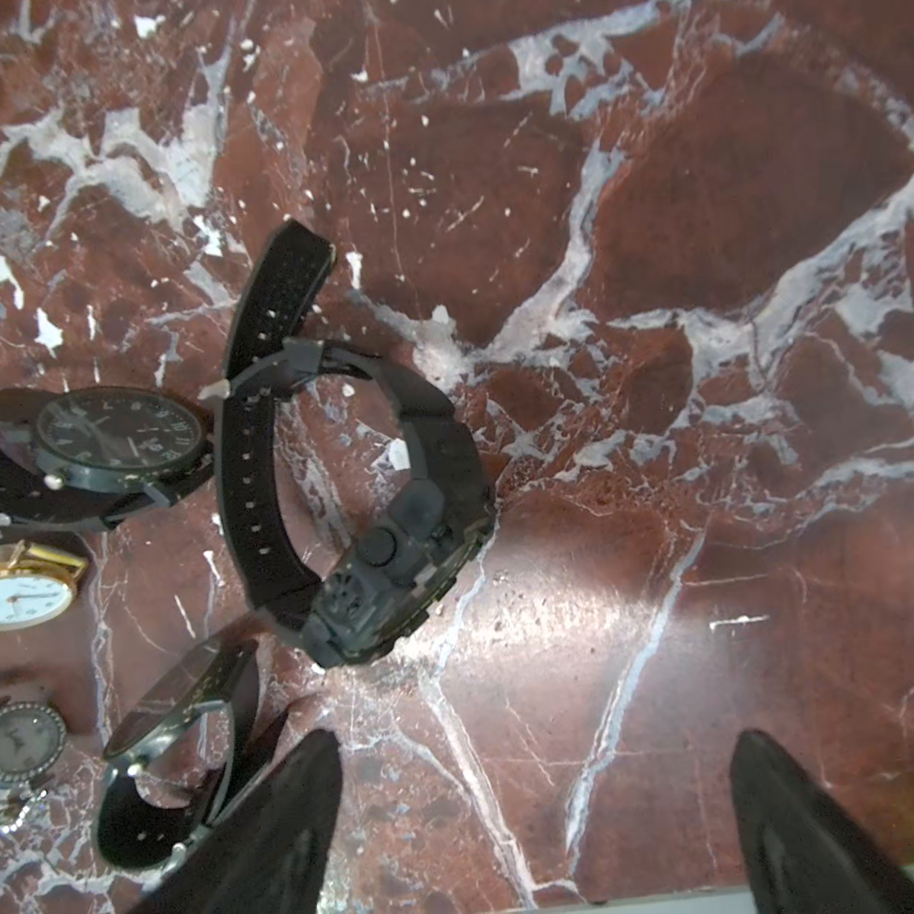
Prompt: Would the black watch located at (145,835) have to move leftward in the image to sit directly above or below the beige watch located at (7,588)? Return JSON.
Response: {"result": "yes"}

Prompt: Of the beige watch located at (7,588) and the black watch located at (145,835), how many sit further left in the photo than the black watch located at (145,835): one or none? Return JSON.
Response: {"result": "one"}

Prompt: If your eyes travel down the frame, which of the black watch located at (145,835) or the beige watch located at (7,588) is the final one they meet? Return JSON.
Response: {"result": "the black watch"}

